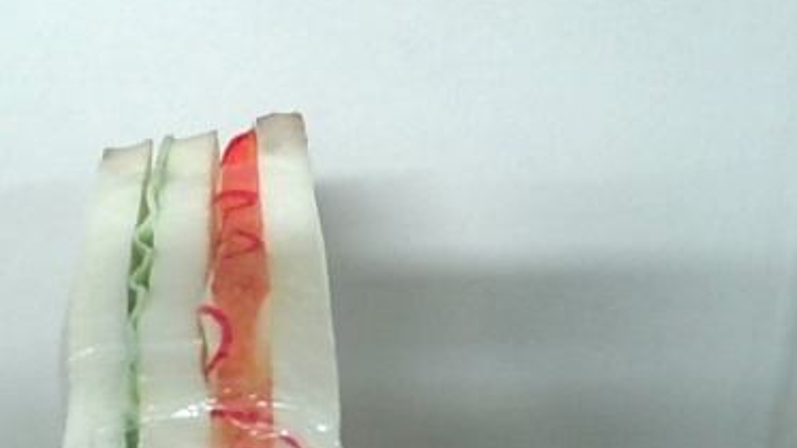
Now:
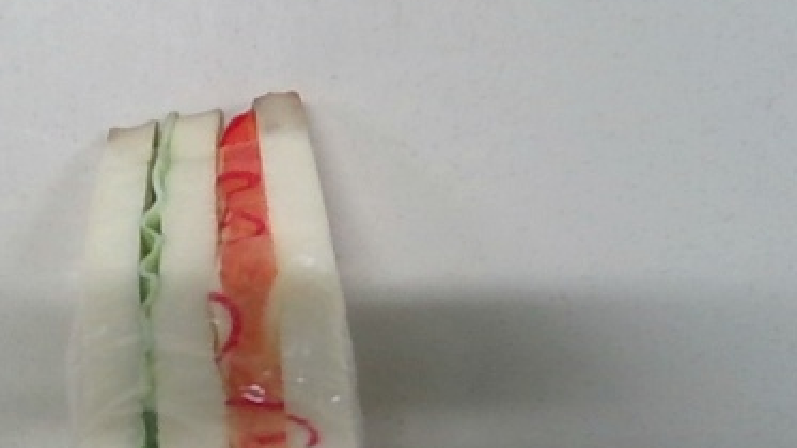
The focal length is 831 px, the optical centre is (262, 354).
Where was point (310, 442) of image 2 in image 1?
moved
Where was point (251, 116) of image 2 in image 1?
moved
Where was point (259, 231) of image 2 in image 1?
moved
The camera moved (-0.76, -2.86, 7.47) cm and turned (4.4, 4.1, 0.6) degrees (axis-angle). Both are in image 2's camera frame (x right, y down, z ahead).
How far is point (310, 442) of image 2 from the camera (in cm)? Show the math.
Match in image 1: it moved, so can't triangulate
Estimated depth ~ 13.3 cm
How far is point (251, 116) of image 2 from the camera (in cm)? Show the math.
Match in image 1: it moved, so can't triangulate
Estimated depth ~ 18.8 cm
